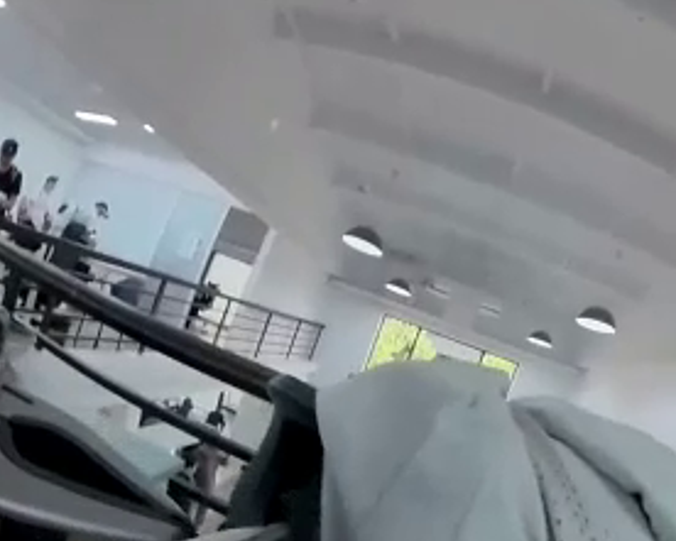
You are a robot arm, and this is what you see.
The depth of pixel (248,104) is 184.7 inches.
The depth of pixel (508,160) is 167.0 inches.
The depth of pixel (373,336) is 327.4 inches.
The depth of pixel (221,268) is 279.2 inches.
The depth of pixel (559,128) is 128.1 inches.
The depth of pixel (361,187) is 252.5 inches.
